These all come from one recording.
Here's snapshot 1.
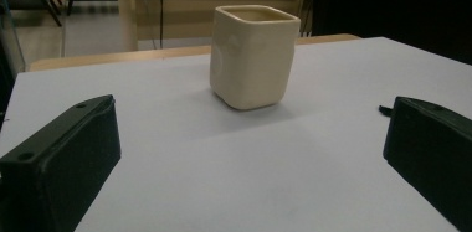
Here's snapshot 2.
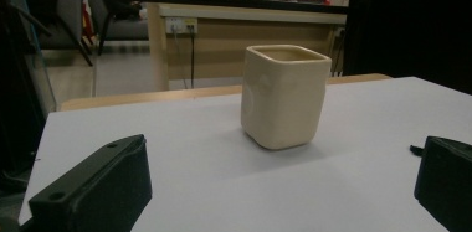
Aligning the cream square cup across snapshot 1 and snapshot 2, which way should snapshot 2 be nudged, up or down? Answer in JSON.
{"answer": "up"}

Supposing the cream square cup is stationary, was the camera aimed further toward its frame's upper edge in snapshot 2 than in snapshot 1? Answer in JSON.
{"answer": "yes"}

